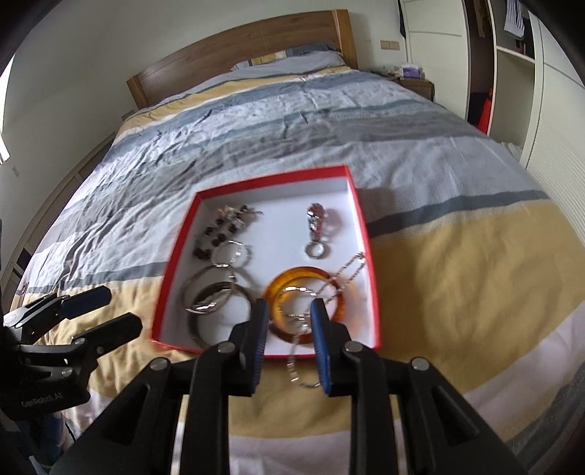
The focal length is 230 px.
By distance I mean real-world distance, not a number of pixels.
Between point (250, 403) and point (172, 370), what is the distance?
119mm

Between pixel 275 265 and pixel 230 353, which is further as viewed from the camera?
pixel 275 265

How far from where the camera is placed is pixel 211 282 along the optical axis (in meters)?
0.237

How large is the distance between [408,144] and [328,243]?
0.260 meters

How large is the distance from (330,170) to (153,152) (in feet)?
2.277

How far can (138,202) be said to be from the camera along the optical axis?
16.03 inches

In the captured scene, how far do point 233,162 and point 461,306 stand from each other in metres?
0.423

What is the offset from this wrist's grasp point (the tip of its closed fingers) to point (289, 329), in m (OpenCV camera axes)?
(-0.001, 0.036, 0.057)

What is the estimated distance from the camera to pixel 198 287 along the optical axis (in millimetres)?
235

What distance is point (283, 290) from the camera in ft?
0.695

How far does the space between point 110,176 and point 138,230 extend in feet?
1.926

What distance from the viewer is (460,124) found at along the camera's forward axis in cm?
36.0

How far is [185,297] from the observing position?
22.9cm

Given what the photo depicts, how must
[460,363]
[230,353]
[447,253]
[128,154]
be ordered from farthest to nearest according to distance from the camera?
[128,154] > [447,253] > [460,363] > [230,353]

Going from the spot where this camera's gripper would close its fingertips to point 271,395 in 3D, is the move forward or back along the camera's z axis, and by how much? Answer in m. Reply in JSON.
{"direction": "forward", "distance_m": 0.020}

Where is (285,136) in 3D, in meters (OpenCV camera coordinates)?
(-0.009, -0.233, 0.435)

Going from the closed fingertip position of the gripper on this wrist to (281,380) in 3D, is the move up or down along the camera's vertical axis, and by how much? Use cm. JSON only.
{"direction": "down", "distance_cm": 7.0}

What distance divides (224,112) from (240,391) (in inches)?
36.14

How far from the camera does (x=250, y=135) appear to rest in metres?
0.488

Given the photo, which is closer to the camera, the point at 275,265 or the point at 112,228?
the point at 275,265

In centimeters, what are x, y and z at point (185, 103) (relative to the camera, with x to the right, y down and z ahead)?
(-64.8, -89.7, 109.1)

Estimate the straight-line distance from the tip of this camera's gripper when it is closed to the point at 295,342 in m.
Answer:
0.066

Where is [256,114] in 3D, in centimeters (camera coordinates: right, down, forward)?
(-10.2, -40.7, 60.7)

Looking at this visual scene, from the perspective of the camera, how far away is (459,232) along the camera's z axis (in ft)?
0.628

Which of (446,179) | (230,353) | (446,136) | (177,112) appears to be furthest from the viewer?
(177,112)

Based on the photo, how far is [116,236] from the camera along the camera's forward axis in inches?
13.73

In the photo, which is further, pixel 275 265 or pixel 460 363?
pixel 275 265
